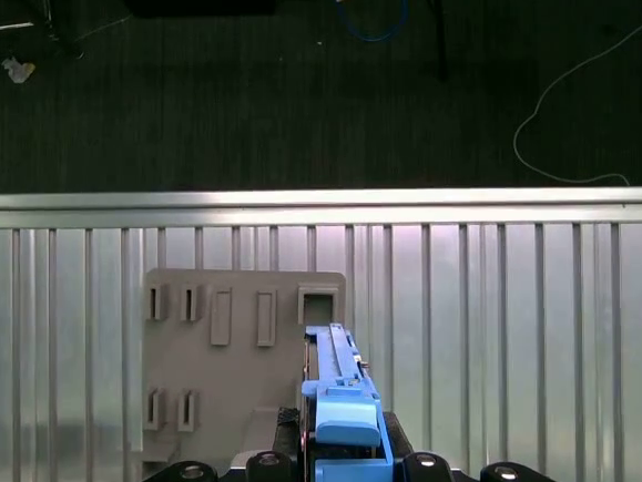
Prompt: What's the straight distance from the disk @ 338,397 over to point 156,62? Tell me briefly.
Response: The 3D distance between the disk @ 338,397 and point 156,62 comes to 1.39m.

Prompt: Can you tell how far the disk @ 338,397 is from the camera? Tell me briefly.
Response: Measured from the camera, the disk @ 338,397 is 0.13m away.

Prompt: In terms of distance to the camera, which is greater: the grey fixture plate @ 234,349 or point 71,139? Answer in a sentence.
Response: From the camera's viewpoint, the farther of the grey fixture plate @ 234,349 and point 71,139 is point 71,139.

Prompt: Camera distance of point 42,127? Tell me briefly.
Response: Point 42,127 lies at roughly 1.28m from the camera.

Prompt: Distance of the grey fixture plate @ 234,349 relative to point 184,113? Answer in a sentence.
Response: The Euclidean distance from point 184,113 to the grey fixture plate @ 234,349 measures 1.02m.

Prompt: what's the real distance point 355,50 to point 42,127
Tell me briefly.
Response: A string stretched from point 355,50 to point 42,127 would measure 0.96m.

Prompt: Determine the distance from point 398,185 to point 420,59. Tell me briefly.
Response: From point 398,185 to point 420,59 it is 0.38m.

